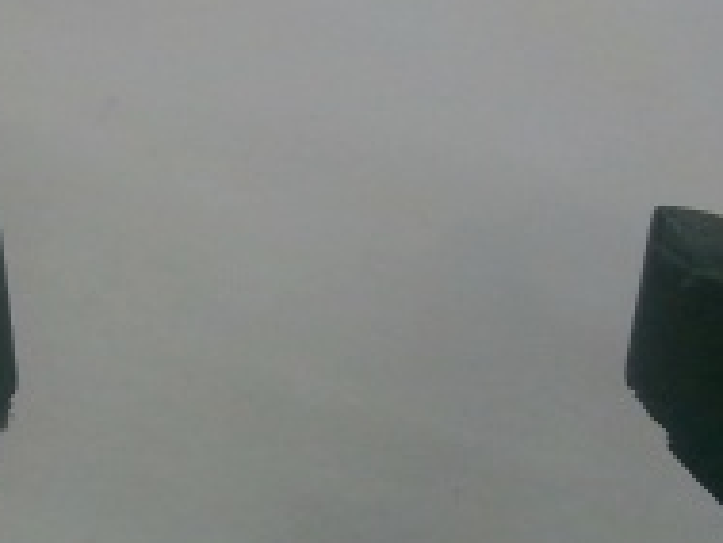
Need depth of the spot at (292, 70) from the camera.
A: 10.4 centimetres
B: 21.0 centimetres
B
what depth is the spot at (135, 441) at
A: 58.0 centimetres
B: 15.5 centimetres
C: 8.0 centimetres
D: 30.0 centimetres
B
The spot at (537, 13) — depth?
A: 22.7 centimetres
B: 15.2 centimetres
A
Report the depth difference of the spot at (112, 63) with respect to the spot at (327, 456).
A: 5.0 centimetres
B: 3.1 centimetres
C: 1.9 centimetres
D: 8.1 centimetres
A
